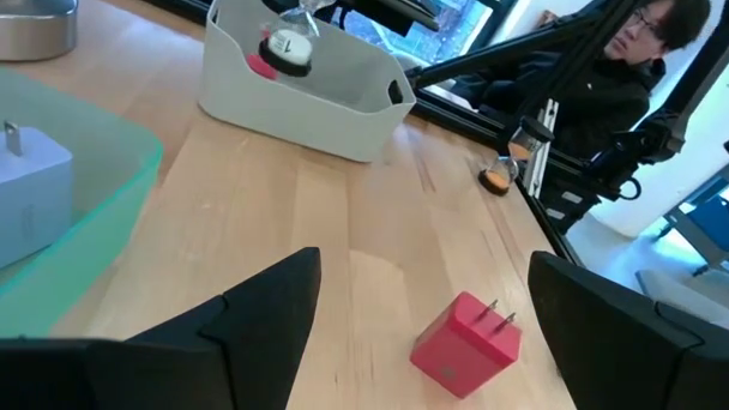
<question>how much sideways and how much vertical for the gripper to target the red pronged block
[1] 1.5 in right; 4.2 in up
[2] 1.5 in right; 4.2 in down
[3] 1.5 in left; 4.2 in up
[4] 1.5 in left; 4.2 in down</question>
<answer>2</answer>
